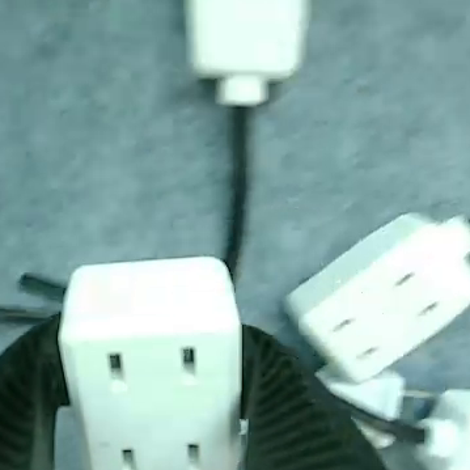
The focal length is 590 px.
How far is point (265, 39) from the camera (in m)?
0.16
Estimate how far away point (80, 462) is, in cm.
20.2
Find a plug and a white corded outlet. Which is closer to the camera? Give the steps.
Plug: at (392, 292), depth ≈ 16.8 cm
White corded outlet: at (149, 334), depth ≈ 10.3 cm
Compare the depths: 10.3 < 16.8
Answer: white corded outlet
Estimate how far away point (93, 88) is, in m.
0.18
